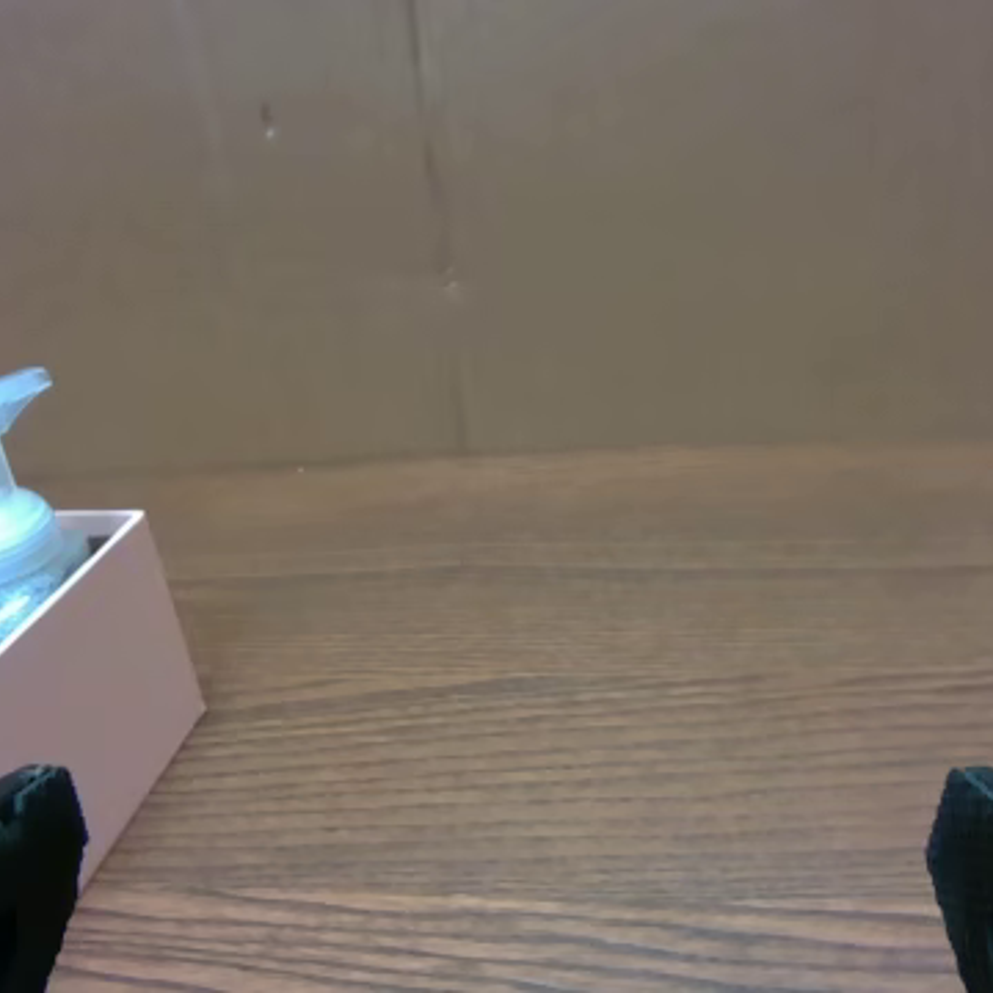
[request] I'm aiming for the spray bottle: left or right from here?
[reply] left
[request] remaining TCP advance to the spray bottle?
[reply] Approx. 7.9in.
